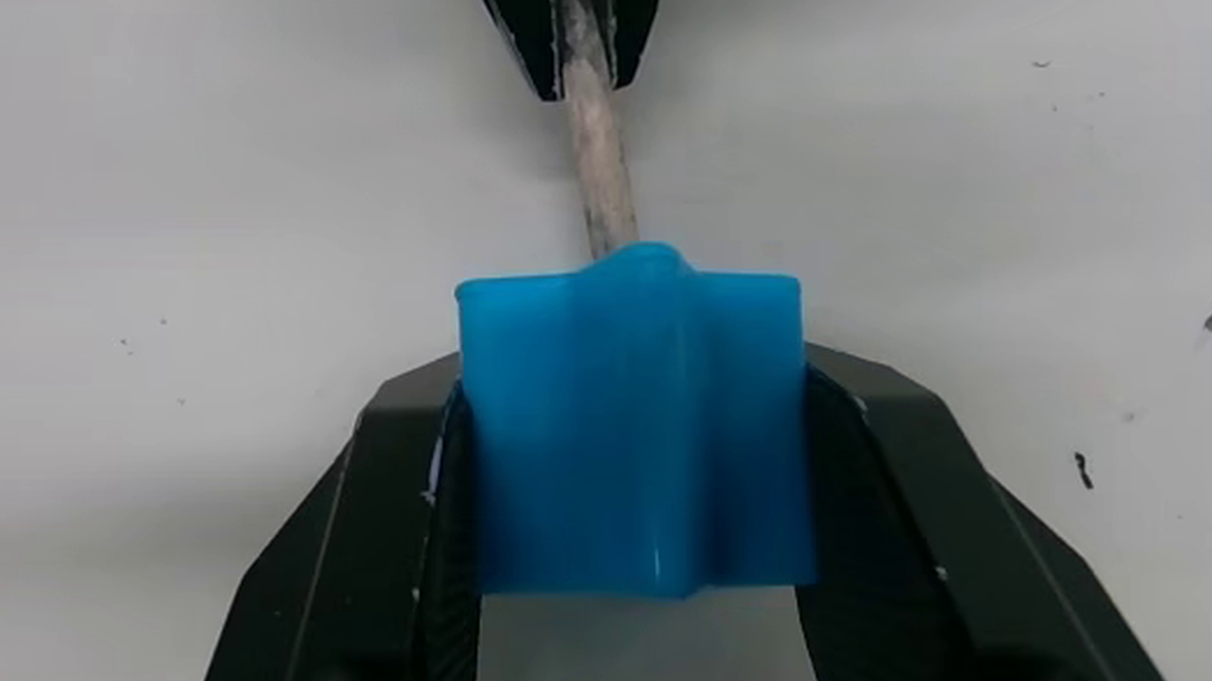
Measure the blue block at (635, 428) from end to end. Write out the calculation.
Actual span: about 3.0 cm
Edges: (626, 249), (645, 596)
Span in pixels = sqrt((645 - 626)^2 + (596 - 249)^2) = 348 px
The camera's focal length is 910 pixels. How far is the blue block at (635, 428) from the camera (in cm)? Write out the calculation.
Distance = focal length * actual span / span in pixels = 910 * 3.0 / 348 = 7.8 cm
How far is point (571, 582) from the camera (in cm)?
7.8
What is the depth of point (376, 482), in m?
0.068
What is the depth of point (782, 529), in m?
0.080
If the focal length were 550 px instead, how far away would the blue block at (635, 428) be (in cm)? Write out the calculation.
Distance = focal length * actual span / span in pixels = 550 * 3.0 / 348 = 4.7 cm
